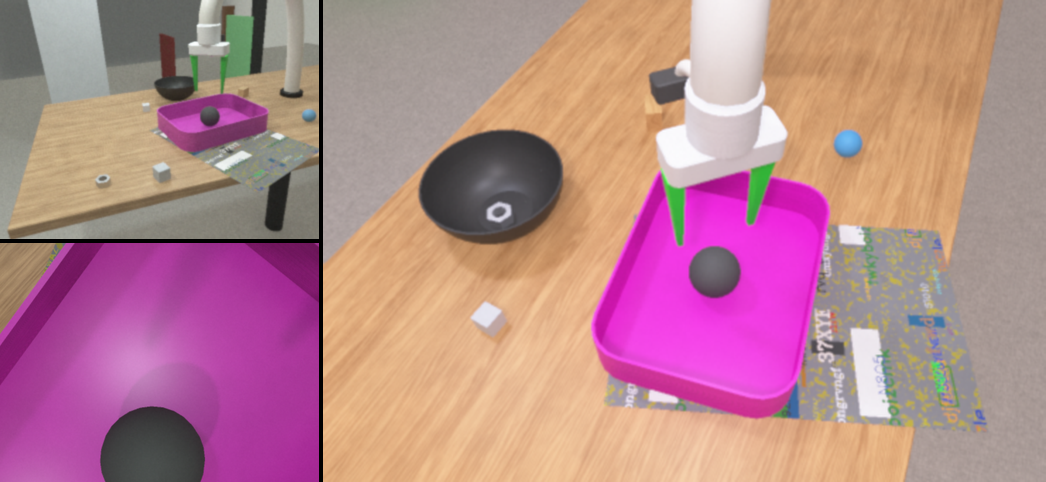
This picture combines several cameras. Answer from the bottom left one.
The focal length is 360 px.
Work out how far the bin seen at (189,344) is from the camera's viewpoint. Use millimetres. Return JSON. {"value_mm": 264}
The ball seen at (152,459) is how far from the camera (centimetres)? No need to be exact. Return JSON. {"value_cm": 20}
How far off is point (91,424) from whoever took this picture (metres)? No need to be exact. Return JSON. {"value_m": 0.26}
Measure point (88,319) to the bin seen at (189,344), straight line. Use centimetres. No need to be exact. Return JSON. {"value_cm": 7}
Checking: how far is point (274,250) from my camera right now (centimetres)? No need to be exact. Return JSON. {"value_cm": 24}
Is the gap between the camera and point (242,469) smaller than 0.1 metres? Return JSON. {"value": false}
